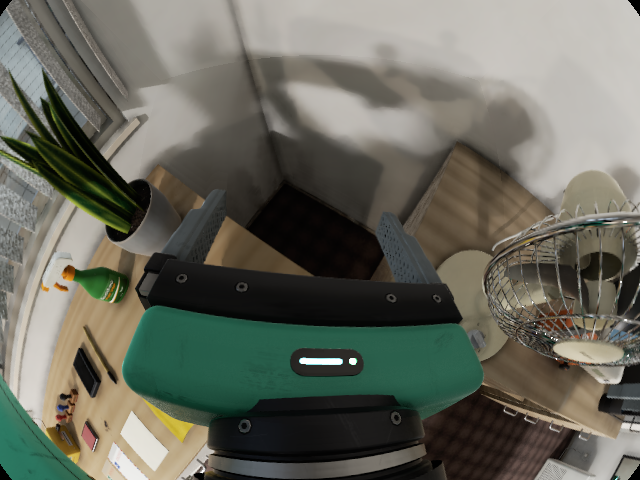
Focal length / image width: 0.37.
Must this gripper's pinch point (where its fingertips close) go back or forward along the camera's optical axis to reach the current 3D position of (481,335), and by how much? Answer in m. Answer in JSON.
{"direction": "forward", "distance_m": 0.122}

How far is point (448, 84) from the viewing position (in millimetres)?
382

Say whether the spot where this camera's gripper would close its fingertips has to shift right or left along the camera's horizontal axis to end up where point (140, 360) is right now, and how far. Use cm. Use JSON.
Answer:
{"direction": "left", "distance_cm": 3.4}

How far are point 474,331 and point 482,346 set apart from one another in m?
0.03

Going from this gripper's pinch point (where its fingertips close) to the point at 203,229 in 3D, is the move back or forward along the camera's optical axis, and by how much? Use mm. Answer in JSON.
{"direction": "back", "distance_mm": 52}

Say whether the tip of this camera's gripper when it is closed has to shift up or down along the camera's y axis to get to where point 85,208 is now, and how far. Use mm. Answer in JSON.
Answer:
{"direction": "up", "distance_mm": 31}

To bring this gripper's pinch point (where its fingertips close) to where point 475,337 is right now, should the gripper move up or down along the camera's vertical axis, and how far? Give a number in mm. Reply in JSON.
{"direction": "down", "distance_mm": 172}

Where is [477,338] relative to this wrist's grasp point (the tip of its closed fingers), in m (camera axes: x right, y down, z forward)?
(0.254, 0.172, 0.122)

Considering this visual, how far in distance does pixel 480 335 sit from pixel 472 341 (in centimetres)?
1.7

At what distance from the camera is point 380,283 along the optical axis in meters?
0.08

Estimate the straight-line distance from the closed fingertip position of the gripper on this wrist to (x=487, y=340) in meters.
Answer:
0.38

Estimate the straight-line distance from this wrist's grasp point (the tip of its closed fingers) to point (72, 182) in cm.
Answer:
37.1

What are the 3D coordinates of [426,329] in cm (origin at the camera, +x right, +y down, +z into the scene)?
(3.5, 2.9, 6.8)

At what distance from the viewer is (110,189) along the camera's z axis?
0.29 m

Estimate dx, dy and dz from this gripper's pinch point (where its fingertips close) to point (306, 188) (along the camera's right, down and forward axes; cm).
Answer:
(-6.6, -27.1, 114.4)

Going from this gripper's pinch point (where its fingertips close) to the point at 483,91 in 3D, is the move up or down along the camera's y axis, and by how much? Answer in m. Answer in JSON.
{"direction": "up", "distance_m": 0.291}

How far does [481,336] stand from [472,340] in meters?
0.02

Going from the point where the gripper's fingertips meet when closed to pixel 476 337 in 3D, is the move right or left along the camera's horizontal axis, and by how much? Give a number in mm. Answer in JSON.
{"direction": "right", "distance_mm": 253}

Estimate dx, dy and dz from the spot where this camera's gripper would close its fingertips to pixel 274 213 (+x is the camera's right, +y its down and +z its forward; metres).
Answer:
(-0.252, -0.133, 1.175)

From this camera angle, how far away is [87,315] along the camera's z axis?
41.4cm
